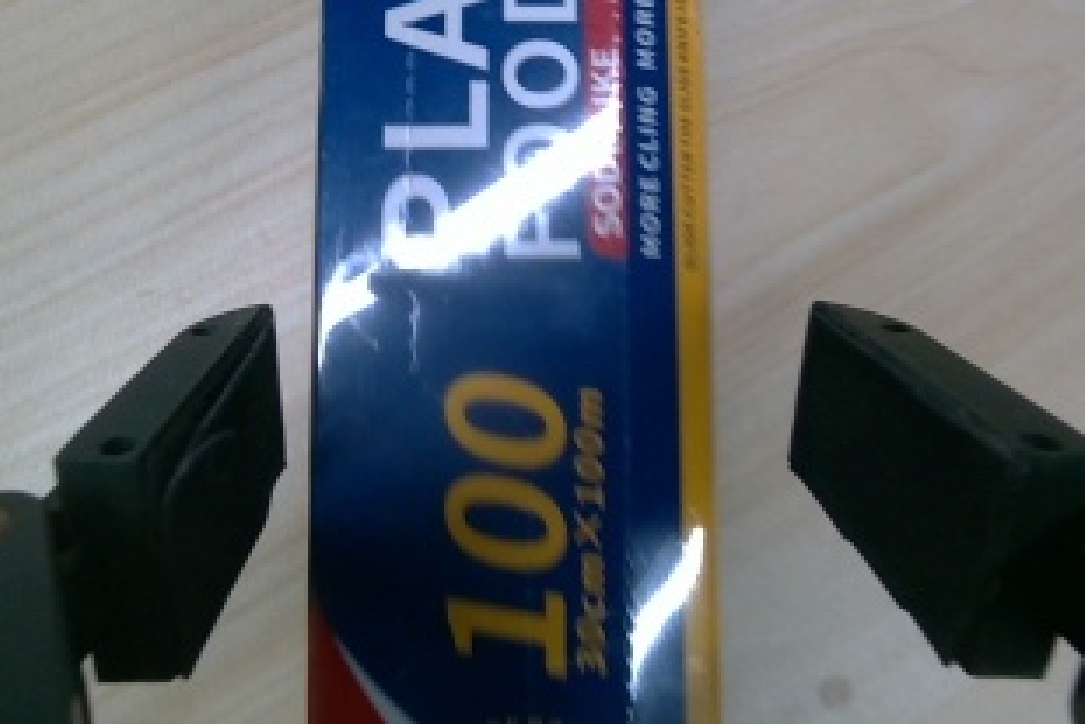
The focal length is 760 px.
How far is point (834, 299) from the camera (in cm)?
15.4
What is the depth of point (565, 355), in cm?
9.4
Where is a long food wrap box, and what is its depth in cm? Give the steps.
Pixel: (512, 599)
Endpoints: (320, 304), (705, 304)
Size in the image = 705 − 320 = 385 px
Actual size ≈ 4.9 cm
Depth = focal length × actual size ÷ size in the image = 760 × 4.9 ÷ 385 = 9.7 cm
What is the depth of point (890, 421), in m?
0.08
